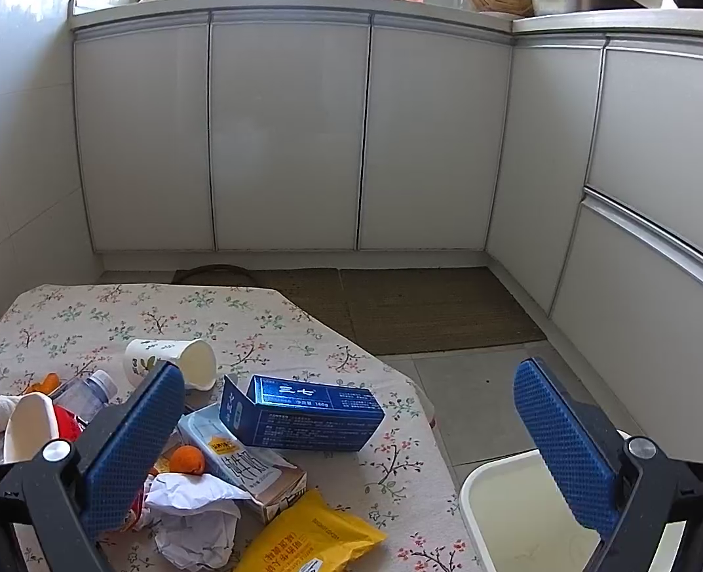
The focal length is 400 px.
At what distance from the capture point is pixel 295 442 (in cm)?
32.9

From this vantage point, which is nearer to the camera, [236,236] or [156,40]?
[156,40]

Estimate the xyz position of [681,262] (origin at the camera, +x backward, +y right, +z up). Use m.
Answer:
(-0.478, 0.518, 0.024)

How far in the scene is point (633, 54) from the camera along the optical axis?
0.51 metres

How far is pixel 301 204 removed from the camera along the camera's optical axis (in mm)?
1059

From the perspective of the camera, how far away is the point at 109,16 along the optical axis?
71.7cm

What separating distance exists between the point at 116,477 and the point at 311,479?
11.40 inches

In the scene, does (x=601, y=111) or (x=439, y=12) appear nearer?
(x=601, y=111)

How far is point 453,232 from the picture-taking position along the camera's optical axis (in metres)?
1.16

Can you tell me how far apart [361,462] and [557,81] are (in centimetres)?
87.3

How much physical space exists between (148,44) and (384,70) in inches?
24.11

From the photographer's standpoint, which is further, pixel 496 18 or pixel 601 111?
pixel 496 18

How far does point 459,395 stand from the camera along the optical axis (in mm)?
787

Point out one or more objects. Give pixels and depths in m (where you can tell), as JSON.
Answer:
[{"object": "yellow snack packet", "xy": [297, 561], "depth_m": 0.248}, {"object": "blue box", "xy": [301, 410], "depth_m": 0.310}, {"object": "crumpled paper ball", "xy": [194, 519], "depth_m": 0.251}, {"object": "white bin", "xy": [494, 545]}, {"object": "milk carton", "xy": [243, 463], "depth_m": 0.305}]

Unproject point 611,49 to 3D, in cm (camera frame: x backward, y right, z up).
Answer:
(-55.6, 50.3, 43.8)

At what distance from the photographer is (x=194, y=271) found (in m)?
1.13

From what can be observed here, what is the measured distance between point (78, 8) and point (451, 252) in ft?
4.30

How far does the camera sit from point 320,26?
32.81 inches
